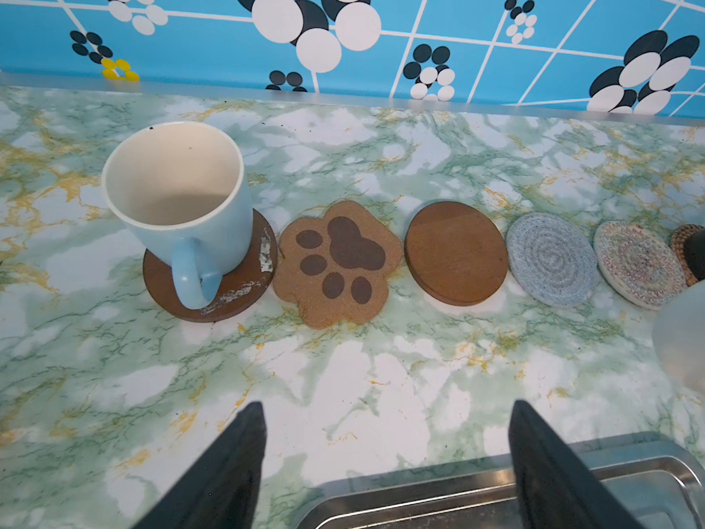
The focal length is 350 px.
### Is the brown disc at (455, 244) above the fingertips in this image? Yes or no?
yes

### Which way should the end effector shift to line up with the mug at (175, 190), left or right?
left

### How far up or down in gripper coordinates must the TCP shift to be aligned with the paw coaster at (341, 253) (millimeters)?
down: 94 millimeters

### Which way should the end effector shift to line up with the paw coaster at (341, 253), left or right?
left

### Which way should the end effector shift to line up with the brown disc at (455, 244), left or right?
right

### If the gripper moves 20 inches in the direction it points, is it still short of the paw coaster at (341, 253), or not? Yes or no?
no

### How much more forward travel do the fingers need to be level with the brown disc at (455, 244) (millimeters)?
about 257 millimeters

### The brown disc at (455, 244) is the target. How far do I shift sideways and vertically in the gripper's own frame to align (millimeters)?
right: 80 millimeters / down: 98 millimeters

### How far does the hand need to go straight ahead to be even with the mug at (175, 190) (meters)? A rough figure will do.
about 0.20 meters

